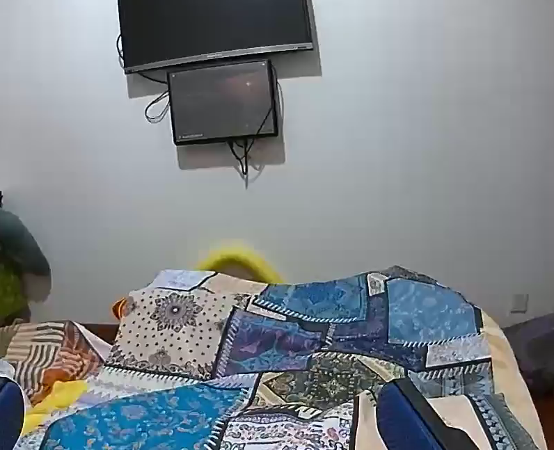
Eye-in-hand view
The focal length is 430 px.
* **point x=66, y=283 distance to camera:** 1.81 m
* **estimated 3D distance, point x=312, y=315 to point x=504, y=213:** 1.13 m
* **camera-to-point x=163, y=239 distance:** 1.74 m
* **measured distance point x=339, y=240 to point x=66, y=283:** 1.24 m
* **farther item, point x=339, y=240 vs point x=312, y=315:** point x=339, y=240
